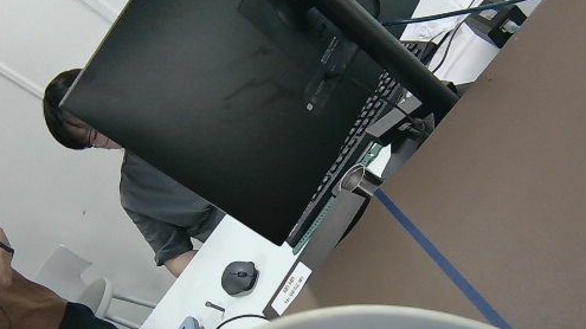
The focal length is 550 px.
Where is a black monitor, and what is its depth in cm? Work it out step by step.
Pixel: (210, 81)
Opposite edges: (128, 2), (343, 139)
Size in the image = √((343 − 128)² + (139 − 2)²) = 255 px
True size ≈ 31.2 cm
Depth = focal length × true size ÷ size in the image = 550 × 31.2 ÷ 255 = 67.3 cm
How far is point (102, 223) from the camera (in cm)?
255.6
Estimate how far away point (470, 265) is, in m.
0.504
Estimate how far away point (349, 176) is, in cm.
88.8
